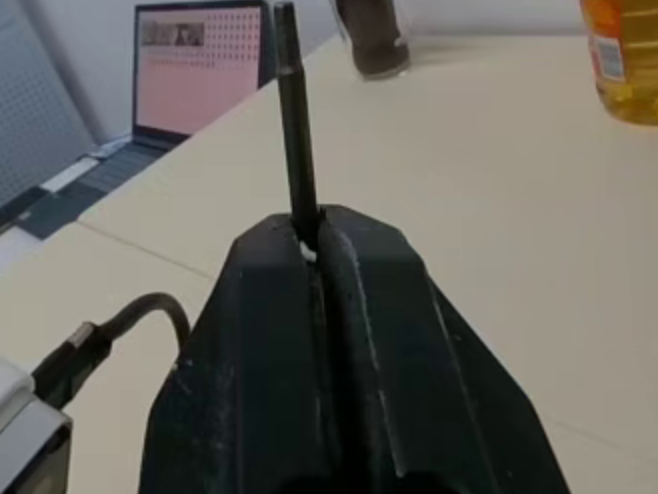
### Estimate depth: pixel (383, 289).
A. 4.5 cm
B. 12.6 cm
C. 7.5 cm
C

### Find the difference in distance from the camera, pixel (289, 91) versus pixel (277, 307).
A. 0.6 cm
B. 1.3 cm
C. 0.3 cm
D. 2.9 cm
D

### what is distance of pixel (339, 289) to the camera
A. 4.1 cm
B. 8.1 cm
B

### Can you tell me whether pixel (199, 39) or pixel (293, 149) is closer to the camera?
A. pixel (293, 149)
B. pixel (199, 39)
A

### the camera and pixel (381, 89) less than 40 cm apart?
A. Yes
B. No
B

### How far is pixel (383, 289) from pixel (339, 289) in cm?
0.7 cm

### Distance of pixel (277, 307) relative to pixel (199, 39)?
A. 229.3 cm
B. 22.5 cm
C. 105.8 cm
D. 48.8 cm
C

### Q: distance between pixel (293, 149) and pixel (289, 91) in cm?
0.8 cm

